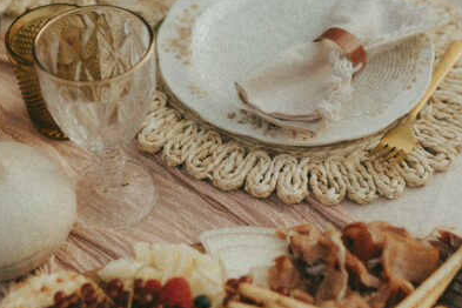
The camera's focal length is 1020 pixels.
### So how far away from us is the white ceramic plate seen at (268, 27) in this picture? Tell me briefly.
About 102.5 cm.

